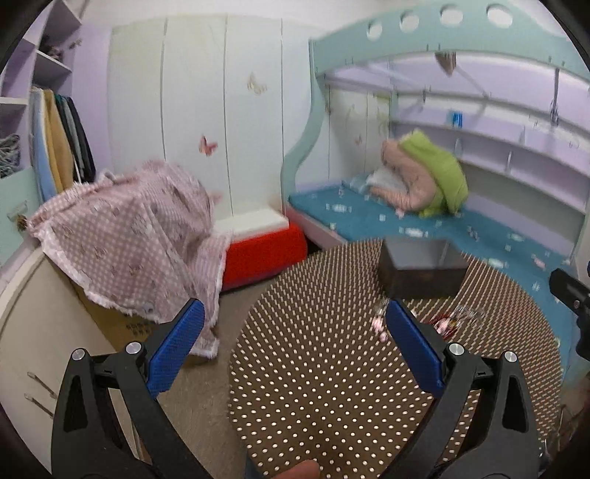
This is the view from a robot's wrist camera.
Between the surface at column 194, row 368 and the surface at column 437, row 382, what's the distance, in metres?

The straight-line distance between the surface at column 194, row 368 and the surface at column 437, row 382 is 1.110 metres.

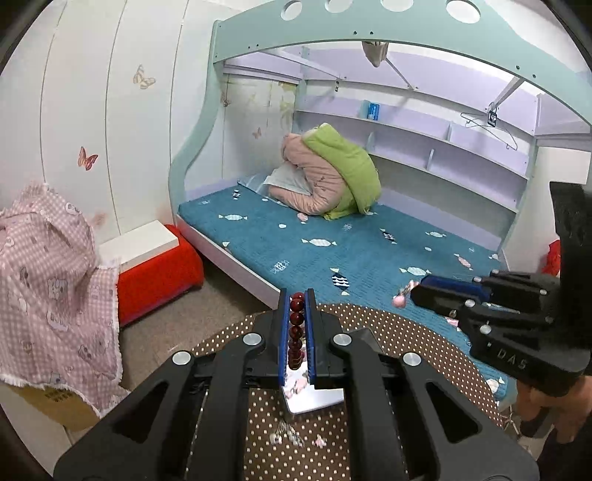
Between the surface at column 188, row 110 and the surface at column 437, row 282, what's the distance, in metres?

The straight-line distance between the surface at column 188, row 110 and the surface at column 437, row 282 is 1.446 metres.

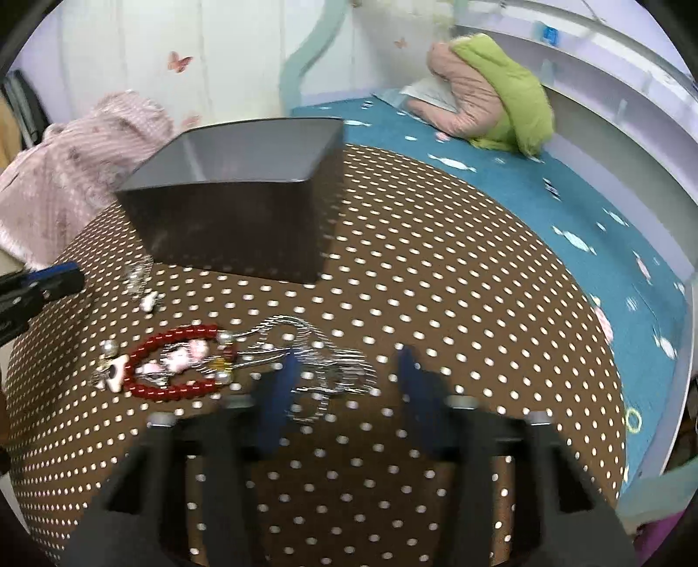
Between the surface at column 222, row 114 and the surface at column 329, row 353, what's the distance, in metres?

The straight-line distance between the surface at column 222, row 114 and the surface at column 329, row 353 is 1.448 metres.

